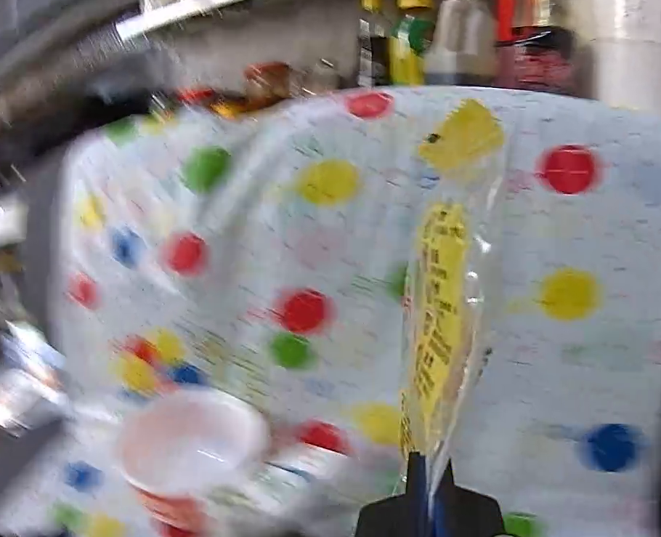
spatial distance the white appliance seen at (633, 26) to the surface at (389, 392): 560mm
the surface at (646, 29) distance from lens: 423mm
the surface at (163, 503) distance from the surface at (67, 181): 415mm
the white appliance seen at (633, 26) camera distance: 435mm
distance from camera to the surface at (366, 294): 376mm
